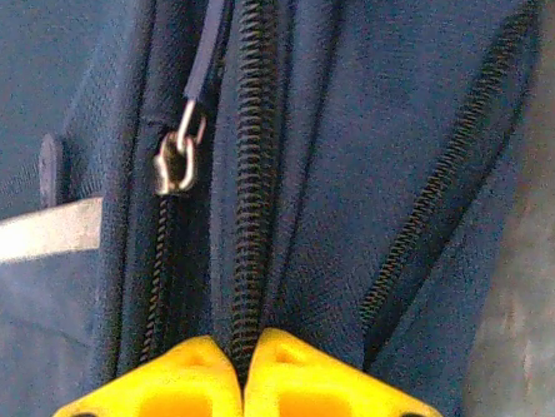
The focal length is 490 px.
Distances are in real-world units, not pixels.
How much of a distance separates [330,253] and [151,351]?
44mm

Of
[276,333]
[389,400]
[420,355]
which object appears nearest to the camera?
[389,400]

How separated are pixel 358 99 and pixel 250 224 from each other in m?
0.04

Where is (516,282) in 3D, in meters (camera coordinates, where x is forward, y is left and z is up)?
(0.125, -0.059, -0.018)

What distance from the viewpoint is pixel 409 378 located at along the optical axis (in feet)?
0.38

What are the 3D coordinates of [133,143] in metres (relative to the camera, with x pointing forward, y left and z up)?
(0.101, 0.031, 0.014)

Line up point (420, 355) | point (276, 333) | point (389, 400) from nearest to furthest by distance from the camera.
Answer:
point (389, 400) < point (276, 333) < point (420, 355)

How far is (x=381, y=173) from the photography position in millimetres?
101

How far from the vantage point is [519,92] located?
10.4cm

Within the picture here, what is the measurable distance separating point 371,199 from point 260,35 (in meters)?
0.04

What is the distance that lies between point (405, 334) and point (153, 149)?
68 millimetres

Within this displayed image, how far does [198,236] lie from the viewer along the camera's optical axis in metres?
0.11

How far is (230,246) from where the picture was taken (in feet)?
0.30

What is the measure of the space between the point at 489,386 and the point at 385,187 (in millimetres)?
70

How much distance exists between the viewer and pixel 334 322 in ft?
0.33

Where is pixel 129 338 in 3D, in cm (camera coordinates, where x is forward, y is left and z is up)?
(10.5, 3.2, -2.8)

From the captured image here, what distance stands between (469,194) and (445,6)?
0.04 metres

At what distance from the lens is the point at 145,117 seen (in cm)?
10.1

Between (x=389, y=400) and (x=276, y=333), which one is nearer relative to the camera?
(x=389, y=400)

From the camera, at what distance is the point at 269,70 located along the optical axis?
9.1 centimetres

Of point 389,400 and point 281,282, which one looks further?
point 281,282

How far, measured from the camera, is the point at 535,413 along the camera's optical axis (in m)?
0.13

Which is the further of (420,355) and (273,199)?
(420,355)
